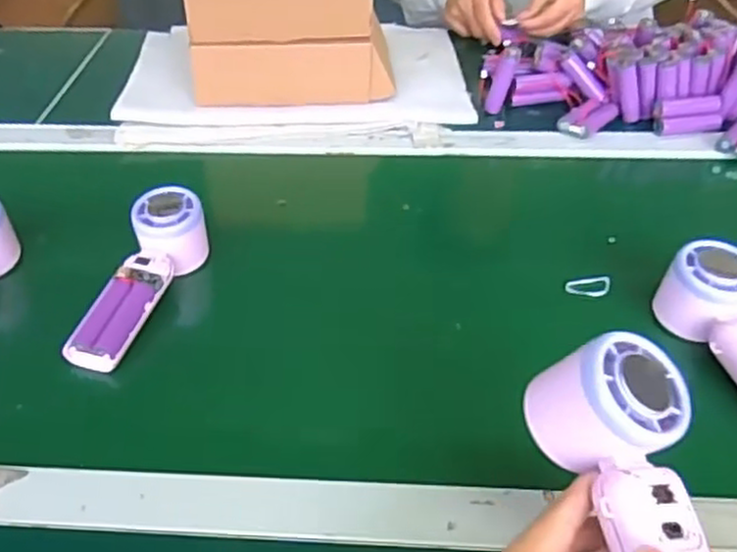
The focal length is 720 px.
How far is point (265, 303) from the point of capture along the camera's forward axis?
995 millimetres

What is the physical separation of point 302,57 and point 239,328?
39.7cm

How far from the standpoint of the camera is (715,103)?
78.0cm

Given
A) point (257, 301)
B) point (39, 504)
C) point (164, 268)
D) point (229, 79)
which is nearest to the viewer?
point (39, 504)

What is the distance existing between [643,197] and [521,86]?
0.19 metres

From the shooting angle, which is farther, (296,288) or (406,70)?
(296,288)

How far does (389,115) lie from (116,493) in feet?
1.65

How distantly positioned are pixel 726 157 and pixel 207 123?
20.88 inches

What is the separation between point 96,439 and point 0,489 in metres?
0.47

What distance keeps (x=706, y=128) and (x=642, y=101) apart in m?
0.07

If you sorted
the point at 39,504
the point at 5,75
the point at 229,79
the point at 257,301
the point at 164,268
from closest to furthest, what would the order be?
1. the point at 39,504
2. the point at 164,268
3. the point at 229,79
4. the point at 5,75
5. the point at 257,301

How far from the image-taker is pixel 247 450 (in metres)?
1.01

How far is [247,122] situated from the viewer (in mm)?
774

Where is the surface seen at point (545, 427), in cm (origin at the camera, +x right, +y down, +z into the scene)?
(8.8, 7.6, 37.2)

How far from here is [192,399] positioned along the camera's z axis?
3.199ft

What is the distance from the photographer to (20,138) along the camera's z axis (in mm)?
745

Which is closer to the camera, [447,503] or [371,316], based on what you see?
[447,503]

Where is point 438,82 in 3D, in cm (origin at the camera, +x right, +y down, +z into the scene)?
(7.9, -22.5, 85.2)

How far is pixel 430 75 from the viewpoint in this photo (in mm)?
864

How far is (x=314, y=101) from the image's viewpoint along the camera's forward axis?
0.79 meters

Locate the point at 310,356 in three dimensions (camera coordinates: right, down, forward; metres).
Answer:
(-0.085, 0.114, 1.017)

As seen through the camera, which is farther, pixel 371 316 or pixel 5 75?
pixel 371 316

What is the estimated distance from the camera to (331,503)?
44.2 centimetres
